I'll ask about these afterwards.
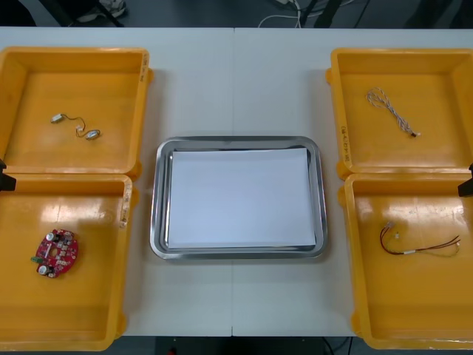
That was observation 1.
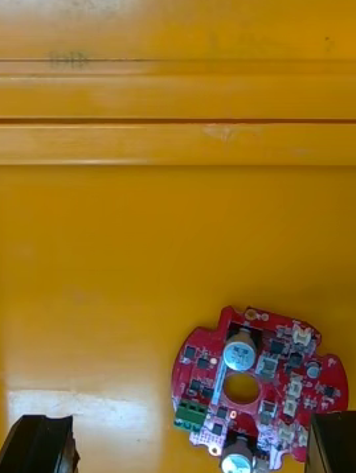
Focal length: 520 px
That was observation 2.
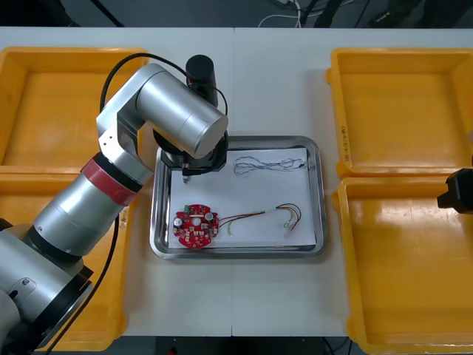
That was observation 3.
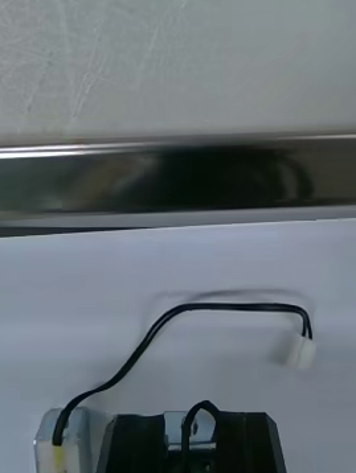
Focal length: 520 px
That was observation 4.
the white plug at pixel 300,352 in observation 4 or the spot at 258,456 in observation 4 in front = the spot at 258,456 in observation 4
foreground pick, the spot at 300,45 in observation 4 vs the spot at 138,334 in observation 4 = the spot at 300,45 in observation 4
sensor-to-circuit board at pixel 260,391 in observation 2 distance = 275 mm
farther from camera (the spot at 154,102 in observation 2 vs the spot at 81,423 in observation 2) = the spot at 81,423 in observation 2
